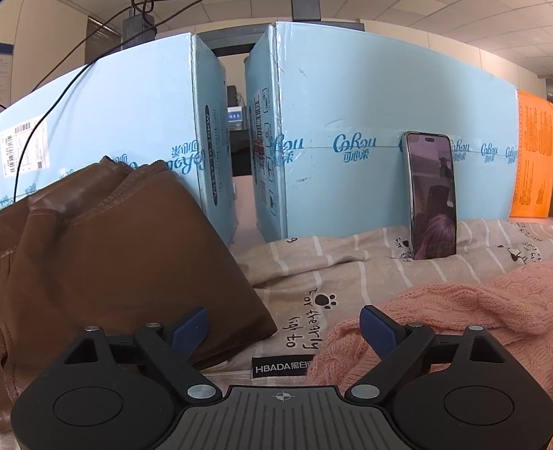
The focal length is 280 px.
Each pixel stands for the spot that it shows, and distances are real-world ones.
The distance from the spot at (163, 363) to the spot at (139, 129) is 26 cm.
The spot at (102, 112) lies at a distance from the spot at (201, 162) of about 14 cm.
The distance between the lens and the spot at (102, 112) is 25 cm.
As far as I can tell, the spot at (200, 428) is 4 cm from the camera.
